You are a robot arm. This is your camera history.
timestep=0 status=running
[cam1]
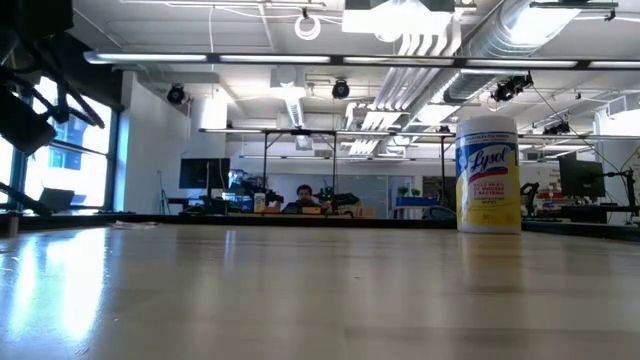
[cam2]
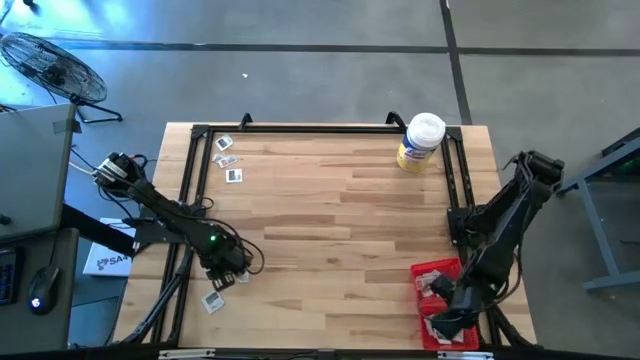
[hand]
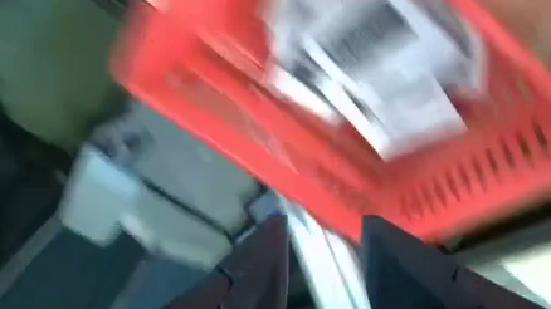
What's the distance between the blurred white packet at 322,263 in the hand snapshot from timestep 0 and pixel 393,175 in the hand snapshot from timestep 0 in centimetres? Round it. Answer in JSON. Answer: {"result_cm": 6}
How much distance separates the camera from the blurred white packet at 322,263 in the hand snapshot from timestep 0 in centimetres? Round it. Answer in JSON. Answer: {"result_cm": 23}
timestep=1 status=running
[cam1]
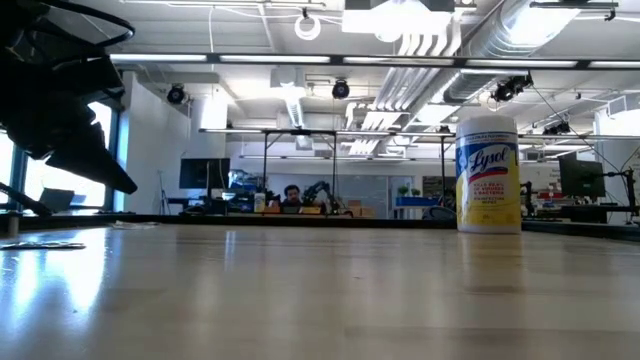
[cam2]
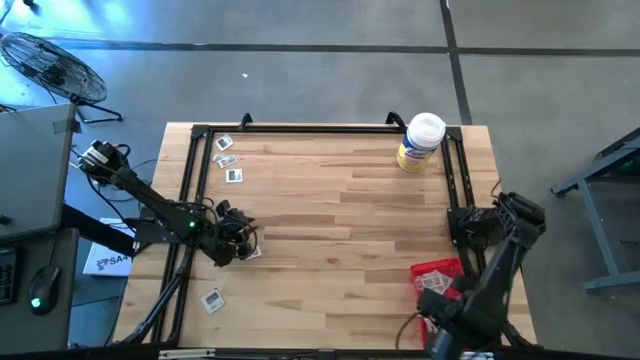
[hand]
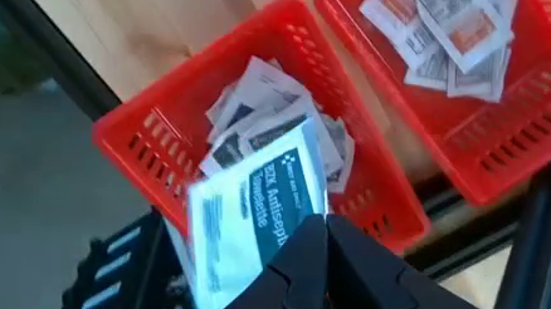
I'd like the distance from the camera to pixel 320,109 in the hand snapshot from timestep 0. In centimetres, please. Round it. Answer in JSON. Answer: {"result_cm": 20}
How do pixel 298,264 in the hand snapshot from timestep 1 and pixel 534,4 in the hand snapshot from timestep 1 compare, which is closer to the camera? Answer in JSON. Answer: {"result": "pixel 298,264 in the hand snapshot from timestep 1"}
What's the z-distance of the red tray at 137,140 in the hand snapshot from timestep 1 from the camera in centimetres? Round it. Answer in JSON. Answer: {"result_cm": 21}
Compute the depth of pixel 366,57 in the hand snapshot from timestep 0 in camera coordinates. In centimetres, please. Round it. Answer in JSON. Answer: {"result_cm": 17}
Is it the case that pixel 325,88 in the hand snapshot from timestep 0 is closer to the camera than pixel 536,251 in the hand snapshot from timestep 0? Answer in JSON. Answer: {"result": true}
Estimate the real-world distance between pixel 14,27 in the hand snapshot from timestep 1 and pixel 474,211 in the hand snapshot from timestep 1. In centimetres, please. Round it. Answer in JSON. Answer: {"result_cm": 32}
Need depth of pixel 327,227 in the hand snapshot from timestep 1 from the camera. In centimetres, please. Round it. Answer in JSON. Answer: {"result_cm": 9}
